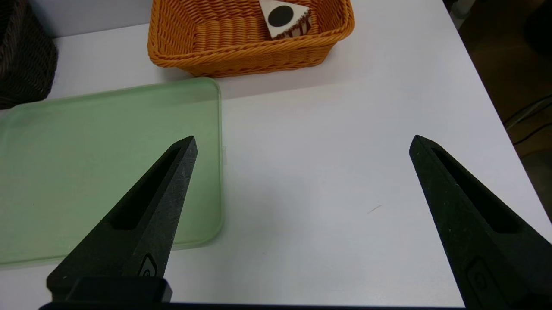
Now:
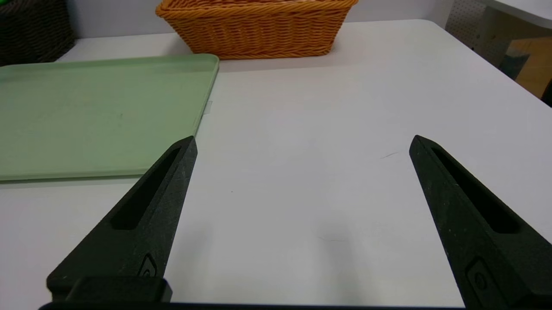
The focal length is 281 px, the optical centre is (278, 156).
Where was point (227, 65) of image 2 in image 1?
[226, 84]
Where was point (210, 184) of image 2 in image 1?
[247, 244]
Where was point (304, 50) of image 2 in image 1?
[299, 64]
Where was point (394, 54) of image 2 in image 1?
[385, 60]
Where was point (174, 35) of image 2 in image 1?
hidden
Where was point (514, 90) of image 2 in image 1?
[483, 115]
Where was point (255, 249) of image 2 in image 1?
[287, 296]
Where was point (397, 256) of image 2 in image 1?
[373, 295]
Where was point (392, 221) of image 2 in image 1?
[371, 269]
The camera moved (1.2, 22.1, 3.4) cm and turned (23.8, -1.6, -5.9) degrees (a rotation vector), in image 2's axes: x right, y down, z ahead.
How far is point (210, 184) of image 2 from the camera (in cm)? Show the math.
Same point in image 1: (247, 244)
Lens distortion: small
Without the rotation = (247, 244) rotated by (-23.8, 1.6, 5.9) degrees = (230, 396)
Disparity in y = 396 - 184 = 212 px
Pixels from centre = 396 - 156 = 240 px
Depth = (focal length * move down - pixels from centre * move ahead) / disparity = (281 * 22.1 - 240 * 3.4) / 212 = (6210.1 - 816) / 212 = 5394.1 / 212 = 25.4 cm
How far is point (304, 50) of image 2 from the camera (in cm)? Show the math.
Same point in image 1: (299, 64)
Lens distortion: small
Without the rotation = (299, 64) rotated by (-23.8, 1.6, 5.9) degrees = (309, 187)
Disparity in y = 187 - 50 = 137 px
Pixels from centre = 187 - 156 = 31 px
Depth = (focal length * move down - pixels from centre * move ahead) / disparity = (281 * 22.1 - 31 * 3.4) / 137 = (6210.1 - 105.4) / 137 = 6104.7 / 137 = 44.6 cm
